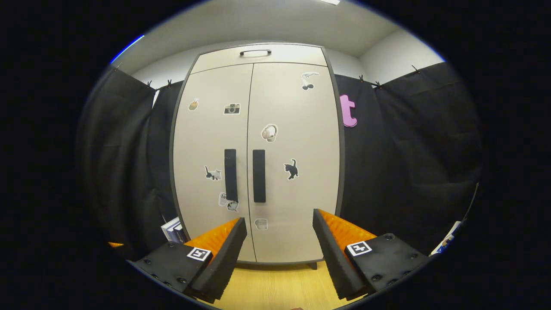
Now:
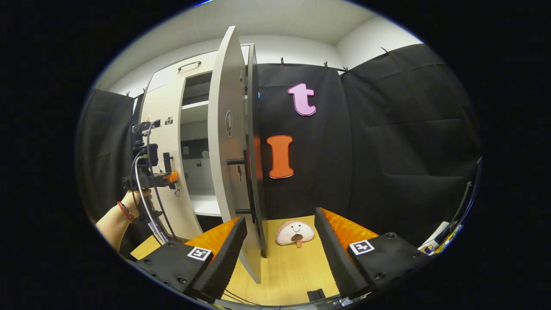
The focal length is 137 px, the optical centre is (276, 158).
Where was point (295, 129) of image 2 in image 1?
hidden
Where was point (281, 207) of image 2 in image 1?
hidden
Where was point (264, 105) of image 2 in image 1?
hidden
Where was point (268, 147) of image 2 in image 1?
hidden
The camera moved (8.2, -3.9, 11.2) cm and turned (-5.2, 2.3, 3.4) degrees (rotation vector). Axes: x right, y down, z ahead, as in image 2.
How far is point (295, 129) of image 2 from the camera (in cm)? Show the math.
Match in image 1: hidden, so can't triangulate
Estimated depth ~ 85.2 cm
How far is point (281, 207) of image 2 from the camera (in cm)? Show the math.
Match in image 1: hidden, so can't triangulate
Estimated depth ~ 89.9 cm
